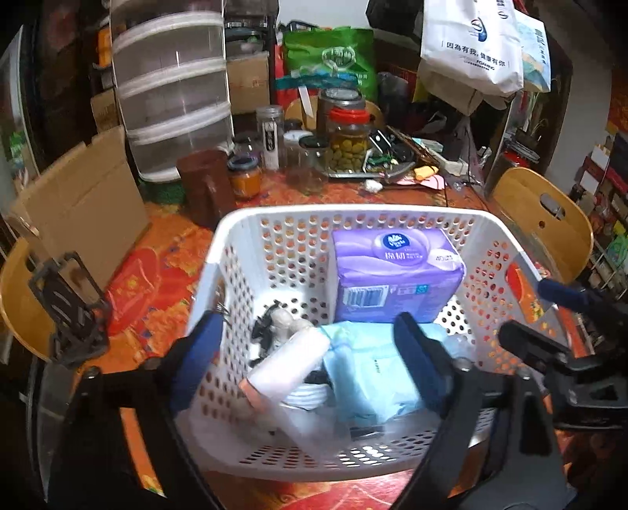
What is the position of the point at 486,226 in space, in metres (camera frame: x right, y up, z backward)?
(0.209, 0.026, -0.224)

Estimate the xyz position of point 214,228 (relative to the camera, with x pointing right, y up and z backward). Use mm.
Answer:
(-156, 32, -384)

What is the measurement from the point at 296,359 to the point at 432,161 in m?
0.53

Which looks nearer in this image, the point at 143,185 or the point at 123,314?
the point at 123,314

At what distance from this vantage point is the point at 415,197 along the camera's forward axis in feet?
1.52

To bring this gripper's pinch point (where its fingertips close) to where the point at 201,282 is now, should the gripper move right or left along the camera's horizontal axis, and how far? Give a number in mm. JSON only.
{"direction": "left", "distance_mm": 73}

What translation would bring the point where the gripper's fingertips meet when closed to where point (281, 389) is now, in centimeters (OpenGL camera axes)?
(-1.8, -6.6, -1.9)

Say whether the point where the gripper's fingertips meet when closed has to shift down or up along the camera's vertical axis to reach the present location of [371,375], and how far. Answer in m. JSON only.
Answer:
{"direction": "down", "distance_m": 0.065}

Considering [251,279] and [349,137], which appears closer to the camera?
[251,279]

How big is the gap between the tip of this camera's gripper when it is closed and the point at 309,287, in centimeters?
15.5

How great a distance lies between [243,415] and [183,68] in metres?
0.48

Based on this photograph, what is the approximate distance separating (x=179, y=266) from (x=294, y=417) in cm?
27.2

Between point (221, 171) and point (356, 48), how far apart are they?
2.626 ft

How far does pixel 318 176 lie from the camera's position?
44.7cm

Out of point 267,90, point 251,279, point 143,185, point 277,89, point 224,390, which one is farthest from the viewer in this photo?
point 277,89

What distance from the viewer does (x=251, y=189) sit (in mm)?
430

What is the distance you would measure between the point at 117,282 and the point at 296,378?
1.084 ft

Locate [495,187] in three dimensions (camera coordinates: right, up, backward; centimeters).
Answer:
(59.1, 19.0, -57.3)

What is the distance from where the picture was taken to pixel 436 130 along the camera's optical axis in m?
0.75

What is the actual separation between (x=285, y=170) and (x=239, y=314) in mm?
382

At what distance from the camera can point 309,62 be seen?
0.72 metres

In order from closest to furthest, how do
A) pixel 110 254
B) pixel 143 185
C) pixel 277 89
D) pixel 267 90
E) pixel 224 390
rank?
pixel 224 390, pixel 110 254, pixel 143 185, pixel 267 90, pixel 277 89

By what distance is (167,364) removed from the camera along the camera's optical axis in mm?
67

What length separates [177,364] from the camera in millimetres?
68

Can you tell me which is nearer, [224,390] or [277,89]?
[224,390]

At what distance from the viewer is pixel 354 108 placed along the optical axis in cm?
42.8

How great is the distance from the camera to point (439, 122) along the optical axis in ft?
2.40
